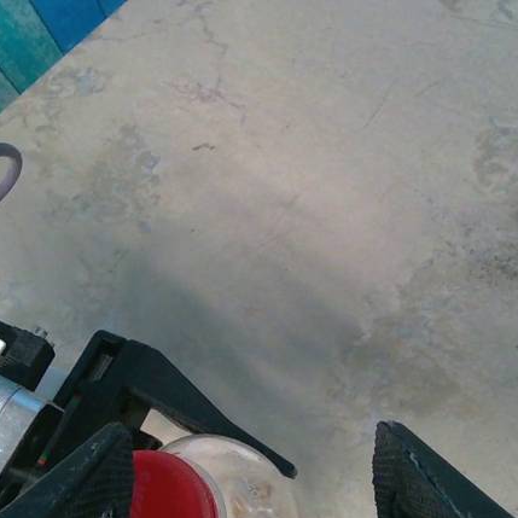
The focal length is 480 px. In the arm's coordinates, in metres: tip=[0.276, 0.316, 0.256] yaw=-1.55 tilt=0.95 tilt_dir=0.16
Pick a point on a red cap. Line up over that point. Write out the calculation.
Red cap: at (163, 486)
Where the gripper would land: (327, 495)
Error right in the picture ≈ -0.021 m
Error up in the picture ≈ -0.007 m
Picture right, in the arm's axes = (cos(yaw), sin(yaw)) = (cos(-1.55), sin(-1.55)) = (0.021, -1.000)
Picture up, in the arm's axes = (-sin(yaw), cos(yaw)) = (1.000, 0.021)
Move = error right × picture right + error up × picture up = -0.021 × (0.021, -1.000) + (-0.007) × (1.000, 0.021) = (-0.007, 0.021) m
New position = tip + move = (0.276, 0.316) + (-0.007, 0.021) = (0.269, 0.337) m
Length of the move = √((-0.007)² + 0.021²) = 0.022 m
Lined up before moving (within 0.02 m)? 0.022 ≥ 0.02, so no
